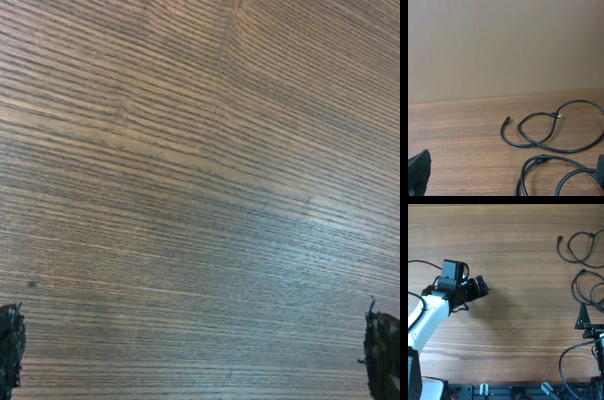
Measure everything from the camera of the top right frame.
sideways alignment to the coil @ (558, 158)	8.0cm right
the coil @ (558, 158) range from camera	33.9cm
